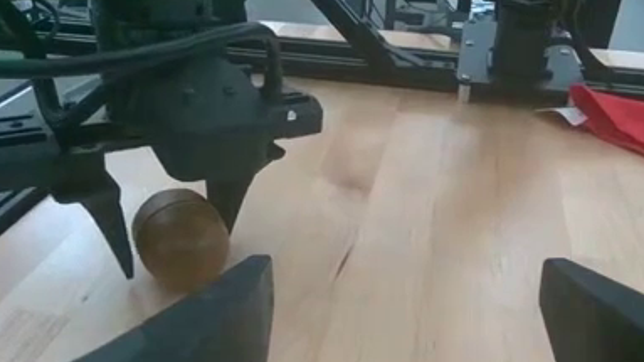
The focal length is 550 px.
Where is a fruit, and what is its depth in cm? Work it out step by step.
Position in the image: (180, 234)
Edges: (142, 258), (220, 219)
Span in the image = √((220 - 142)² + (258 - 219)²) = 87 px
Real span ≈ 4.7 cm
Depth = focal length · real span / span in the image = 550 · 4.7 / 87 = 29.7 cm
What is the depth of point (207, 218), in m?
0.31
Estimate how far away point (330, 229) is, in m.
0.38
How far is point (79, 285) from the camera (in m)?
0.33
